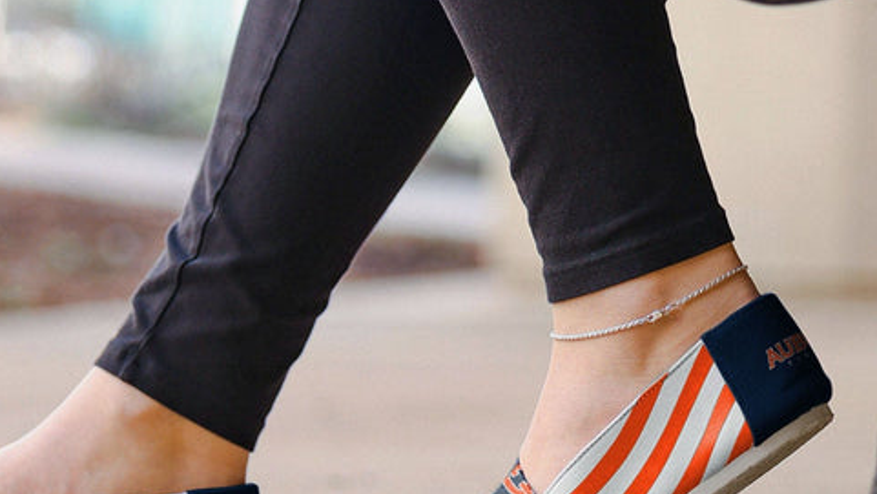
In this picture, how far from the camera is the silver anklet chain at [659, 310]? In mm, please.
Looks like 1262 millimetres.
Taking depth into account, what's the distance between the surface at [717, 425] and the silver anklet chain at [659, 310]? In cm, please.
Somewhere around 5.7 centimetres.
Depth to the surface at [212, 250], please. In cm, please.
Roughly 139.6 centimetres.
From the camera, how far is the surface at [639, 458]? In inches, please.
It's 49.6 inches away.
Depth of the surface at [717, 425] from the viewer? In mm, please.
Its depth is about 1246 millimetres.
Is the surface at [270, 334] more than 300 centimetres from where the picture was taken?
Nope
